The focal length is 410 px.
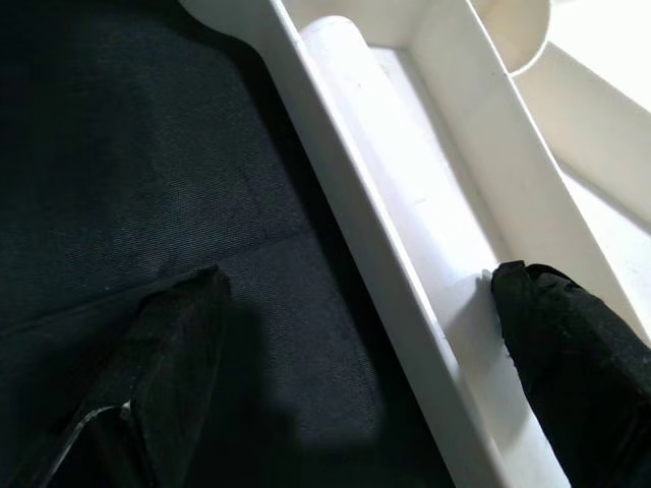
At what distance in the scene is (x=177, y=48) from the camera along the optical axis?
0.450 ft

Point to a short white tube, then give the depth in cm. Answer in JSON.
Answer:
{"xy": [398, 204], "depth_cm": 11.5}

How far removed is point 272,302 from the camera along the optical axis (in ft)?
0.394

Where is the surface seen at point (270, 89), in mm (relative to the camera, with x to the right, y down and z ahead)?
(-20, -50, 141)

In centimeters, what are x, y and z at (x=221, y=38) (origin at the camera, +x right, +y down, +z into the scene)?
(-3.7, -6.9, 14.2)

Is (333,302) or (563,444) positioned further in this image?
(333,302)

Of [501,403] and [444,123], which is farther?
[444,123]

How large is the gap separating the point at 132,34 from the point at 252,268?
0.088m

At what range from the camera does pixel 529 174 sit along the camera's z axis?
0.130 m

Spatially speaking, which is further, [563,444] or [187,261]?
[187,261]

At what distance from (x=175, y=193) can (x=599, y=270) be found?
131mm

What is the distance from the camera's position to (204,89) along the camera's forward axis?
13.5 cm

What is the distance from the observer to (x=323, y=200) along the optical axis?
0.134 m

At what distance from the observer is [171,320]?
0.240 ft

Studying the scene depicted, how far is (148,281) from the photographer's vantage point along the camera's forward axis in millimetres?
110

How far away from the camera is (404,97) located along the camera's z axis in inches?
5.80

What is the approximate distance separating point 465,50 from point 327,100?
67 millimetres

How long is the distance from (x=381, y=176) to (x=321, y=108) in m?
0.027
